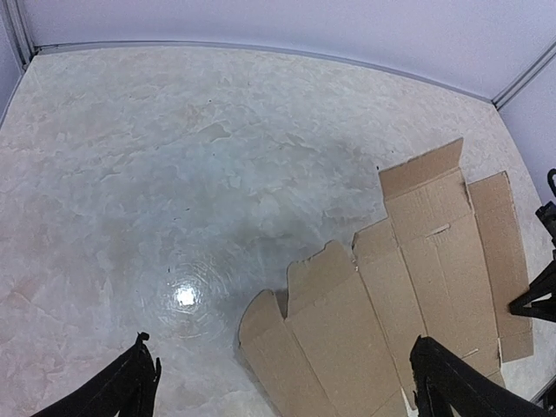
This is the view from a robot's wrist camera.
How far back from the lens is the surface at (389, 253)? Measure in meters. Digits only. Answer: 0.283
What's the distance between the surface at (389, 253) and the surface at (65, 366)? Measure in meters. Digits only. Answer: 0.349
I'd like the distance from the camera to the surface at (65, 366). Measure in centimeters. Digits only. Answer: 23.0
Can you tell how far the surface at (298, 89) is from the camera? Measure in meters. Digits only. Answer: 0.473
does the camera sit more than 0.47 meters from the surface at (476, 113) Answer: yep
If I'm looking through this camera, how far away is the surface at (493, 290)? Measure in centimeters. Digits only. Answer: 27.0
